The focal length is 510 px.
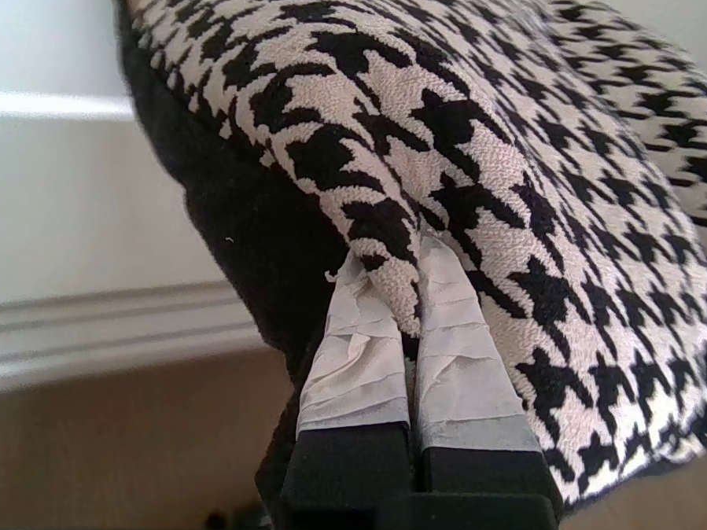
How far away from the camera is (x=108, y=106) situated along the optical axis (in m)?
0.319

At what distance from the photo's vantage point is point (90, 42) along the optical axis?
0.323 meters

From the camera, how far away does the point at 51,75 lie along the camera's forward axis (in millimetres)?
306

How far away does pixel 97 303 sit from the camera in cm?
61.9
